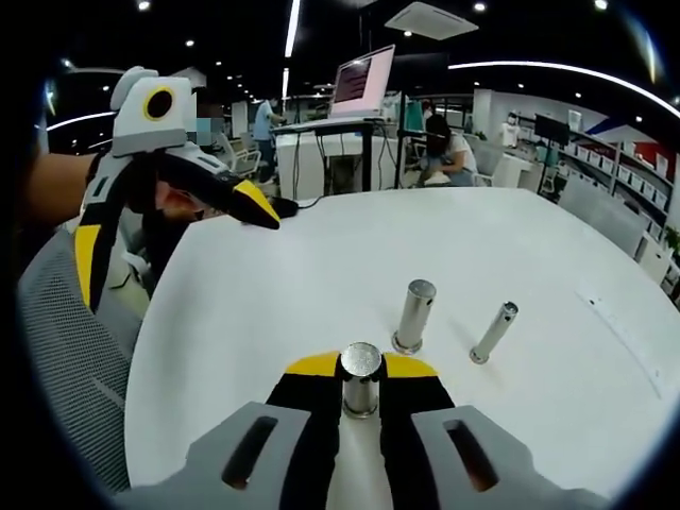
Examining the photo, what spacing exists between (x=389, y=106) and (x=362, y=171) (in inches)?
69.93

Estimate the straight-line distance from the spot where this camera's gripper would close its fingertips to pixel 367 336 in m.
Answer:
0.06

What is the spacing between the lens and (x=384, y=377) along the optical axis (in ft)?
0.29

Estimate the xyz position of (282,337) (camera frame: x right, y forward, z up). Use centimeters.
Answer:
(-6.4, 18.5, -7.1)

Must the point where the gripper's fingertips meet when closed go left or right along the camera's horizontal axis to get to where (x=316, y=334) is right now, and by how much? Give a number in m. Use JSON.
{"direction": "left", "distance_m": 0.037}

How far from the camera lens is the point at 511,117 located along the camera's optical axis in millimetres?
3176

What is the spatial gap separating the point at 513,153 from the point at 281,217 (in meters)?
4.67

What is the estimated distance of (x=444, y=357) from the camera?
16.7 cm

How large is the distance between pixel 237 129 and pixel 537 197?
19.794 feet

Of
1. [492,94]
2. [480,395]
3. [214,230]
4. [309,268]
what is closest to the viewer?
[480,395]

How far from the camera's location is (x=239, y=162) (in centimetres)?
225.9

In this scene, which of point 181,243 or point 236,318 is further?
point 181,243

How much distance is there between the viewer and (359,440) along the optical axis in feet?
0.37

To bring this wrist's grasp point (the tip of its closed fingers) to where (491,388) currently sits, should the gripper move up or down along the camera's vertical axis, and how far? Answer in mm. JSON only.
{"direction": "down", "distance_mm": 45}

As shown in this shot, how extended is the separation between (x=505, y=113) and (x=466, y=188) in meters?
5.37

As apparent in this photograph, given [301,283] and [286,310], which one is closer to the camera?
[286,310]

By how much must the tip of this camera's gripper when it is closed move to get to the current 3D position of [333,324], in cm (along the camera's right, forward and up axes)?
(-2.3, 7.4, 0.0)

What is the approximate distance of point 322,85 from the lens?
4.15 metres

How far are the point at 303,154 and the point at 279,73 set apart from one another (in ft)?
14.81

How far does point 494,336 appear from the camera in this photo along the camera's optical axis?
13.9cm

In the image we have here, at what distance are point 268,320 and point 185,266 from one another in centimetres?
18.7

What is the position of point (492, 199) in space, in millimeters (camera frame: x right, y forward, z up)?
(401, 548, 167)

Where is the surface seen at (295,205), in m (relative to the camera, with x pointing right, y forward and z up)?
(-0.107, 0.401, 0.095)

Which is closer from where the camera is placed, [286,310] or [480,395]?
[480,395]

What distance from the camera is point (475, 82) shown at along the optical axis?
3.70 metres

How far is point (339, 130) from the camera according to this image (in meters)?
0.57

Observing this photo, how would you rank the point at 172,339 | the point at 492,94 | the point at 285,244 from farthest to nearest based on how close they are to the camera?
the point at 492,94
the point at 285,244
the point at 172,339
